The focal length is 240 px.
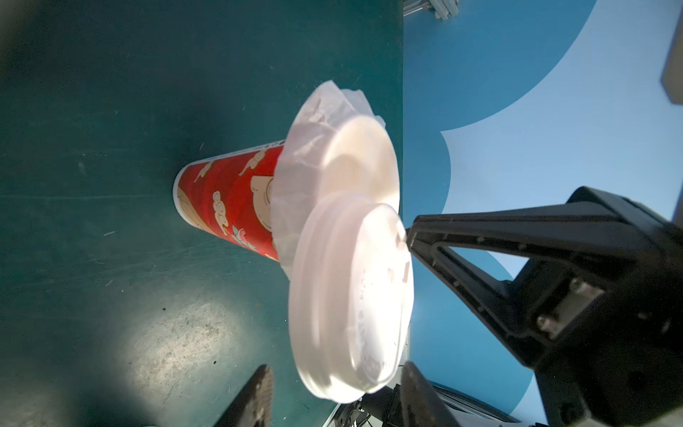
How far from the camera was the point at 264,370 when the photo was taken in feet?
0.287

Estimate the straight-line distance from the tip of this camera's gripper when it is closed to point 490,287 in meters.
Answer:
0.078

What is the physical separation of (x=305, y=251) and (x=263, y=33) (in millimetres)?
263

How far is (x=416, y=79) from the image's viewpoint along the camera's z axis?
1.806 feet

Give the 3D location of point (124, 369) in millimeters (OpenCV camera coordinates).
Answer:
(-172, 109, 191)

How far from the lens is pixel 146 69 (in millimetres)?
179

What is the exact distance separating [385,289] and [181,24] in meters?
0.247

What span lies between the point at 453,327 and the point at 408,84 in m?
0.613

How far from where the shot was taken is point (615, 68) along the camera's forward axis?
0.383 meters

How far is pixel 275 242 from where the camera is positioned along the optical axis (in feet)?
0.331

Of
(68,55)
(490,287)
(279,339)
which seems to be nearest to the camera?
(490,287)

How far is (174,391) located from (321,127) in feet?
0.872

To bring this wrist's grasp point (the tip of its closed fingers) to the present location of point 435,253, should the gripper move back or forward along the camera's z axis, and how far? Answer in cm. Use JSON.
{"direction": "forward", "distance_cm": 3.3}

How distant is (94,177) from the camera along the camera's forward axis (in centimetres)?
16.4

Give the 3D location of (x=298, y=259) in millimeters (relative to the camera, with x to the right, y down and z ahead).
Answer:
(-15, 12, 88)

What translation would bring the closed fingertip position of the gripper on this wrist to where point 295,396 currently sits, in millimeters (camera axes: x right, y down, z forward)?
(-67, 196, 271)

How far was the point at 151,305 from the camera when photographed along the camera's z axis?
20.1 centimetres

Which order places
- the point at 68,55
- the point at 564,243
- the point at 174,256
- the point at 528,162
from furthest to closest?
the point at 528,162, the point at 174,256, the point at 68,55, the point at 564,243

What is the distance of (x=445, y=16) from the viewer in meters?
0.474

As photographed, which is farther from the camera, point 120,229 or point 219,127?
point 219,127

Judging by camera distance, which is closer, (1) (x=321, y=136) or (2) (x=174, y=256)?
(1) (x=321, y=136)

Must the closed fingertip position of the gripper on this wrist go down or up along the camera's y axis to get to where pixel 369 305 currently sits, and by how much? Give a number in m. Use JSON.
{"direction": "up", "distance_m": 0.020}

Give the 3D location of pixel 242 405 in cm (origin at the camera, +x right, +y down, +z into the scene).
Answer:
(-2.8, 4.9, 7.0)

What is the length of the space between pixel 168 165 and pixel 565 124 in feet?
2.030

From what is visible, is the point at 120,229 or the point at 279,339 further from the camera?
the point at 279,339

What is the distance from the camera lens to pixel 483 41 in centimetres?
46.3

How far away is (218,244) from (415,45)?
56.6 cm
